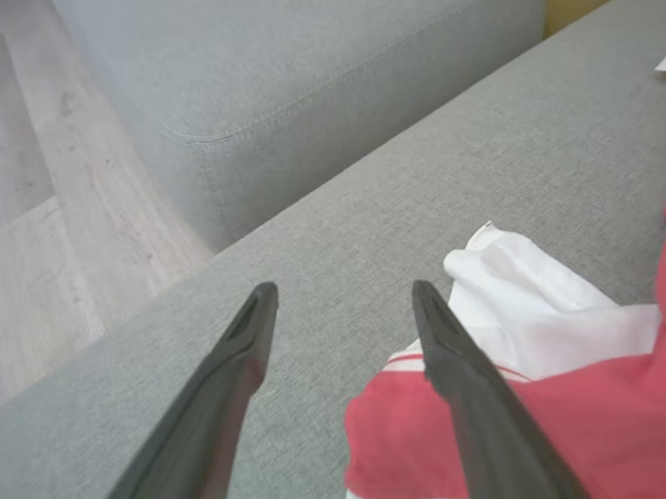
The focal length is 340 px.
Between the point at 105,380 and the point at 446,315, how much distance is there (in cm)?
19.9

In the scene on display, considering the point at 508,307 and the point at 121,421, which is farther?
the point at 121,421

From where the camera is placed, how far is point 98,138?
0.910 metres

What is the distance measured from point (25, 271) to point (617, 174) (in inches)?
38.33

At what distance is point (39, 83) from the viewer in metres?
1.111

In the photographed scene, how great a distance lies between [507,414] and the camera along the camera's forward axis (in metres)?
0.060

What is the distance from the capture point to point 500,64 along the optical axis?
44.5 cm

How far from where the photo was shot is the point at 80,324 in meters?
0.628

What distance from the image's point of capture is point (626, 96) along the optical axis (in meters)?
0.228

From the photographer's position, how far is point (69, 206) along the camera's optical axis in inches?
31.23

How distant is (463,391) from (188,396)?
5.8cm

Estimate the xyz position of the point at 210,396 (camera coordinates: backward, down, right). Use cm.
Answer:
(-6.8, 3.0, -2.5)

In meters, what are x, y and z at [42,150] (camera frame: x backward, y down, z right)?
(-0.918, -0.268, -0.785)

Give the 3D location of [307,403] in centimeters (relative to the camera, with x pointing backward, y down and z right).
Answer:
(-15.5, 7.2, -1.2)

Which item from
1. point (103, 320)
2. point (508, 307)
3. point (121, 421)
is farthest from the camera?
point (103, 320)

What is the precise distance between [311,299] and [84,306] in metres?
0.656

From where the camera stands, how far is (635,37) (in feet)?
0.896

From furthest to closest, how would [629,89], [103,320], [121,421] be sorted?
[103,320]
[629,89]
[121,421]

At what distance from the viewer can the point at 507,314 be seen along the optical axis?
0.148 metres

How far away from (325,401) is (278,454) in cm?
3.0

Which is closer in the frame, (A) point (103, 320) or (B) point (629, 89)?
(B) point (629, 89)

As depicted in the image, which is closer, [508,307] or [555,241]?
[508,307]

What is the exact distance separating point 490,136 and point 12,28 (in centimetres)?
204.4
